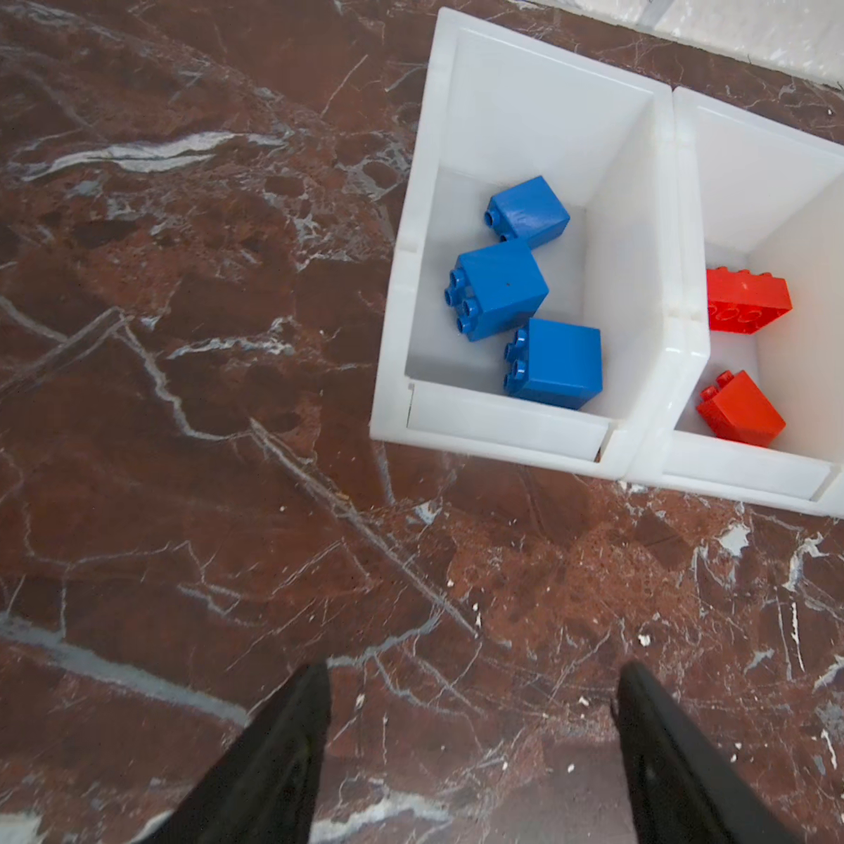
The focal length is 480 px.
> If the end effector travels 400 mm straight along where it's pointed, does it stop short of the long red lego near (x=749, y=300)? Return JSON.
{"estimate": false}
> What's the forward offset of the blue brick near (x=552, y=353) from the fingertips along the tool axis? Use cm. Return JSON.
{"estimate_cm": 15.8}
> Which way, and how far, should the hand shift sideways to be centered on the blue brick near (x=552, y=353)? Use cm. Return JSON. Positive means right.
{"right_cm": 4.2}
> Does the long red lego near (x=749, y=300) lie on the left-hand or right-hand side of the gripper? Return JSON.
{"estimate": "right"}
